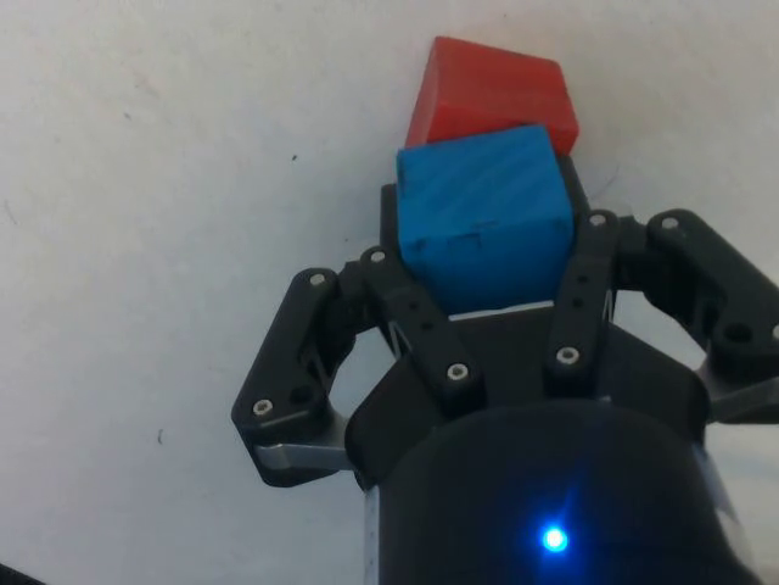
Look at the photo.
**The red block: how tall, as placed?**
5.1 centimeters

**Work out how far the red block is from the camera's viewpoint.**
24.8 centimeters

